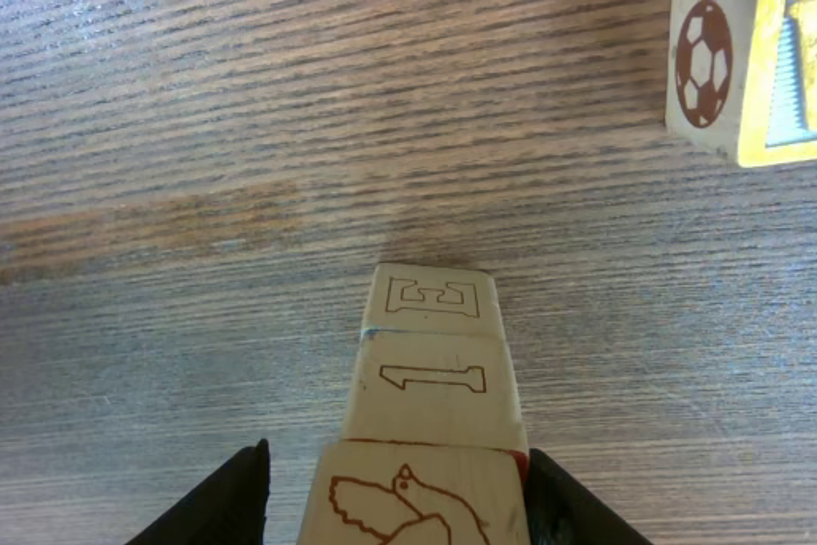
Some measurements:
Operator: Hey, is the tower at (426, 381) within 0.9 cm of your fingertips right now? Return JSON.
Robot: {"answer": false}
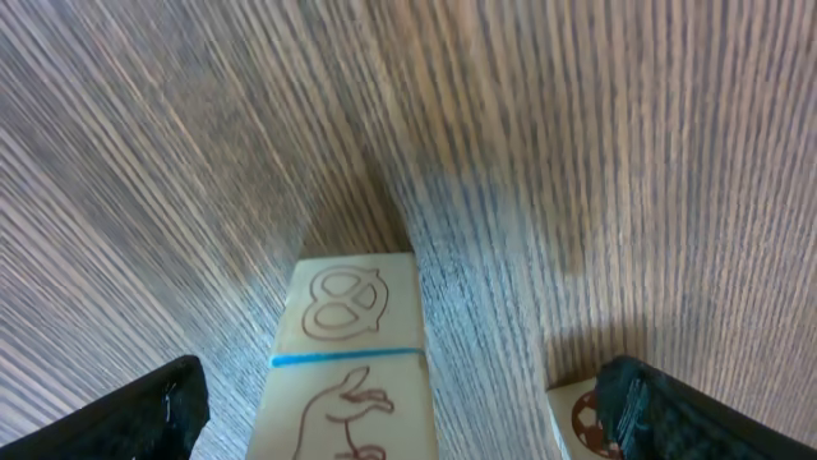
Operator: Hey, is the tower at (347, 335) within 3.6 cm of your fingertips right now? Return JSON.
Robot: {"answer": true}
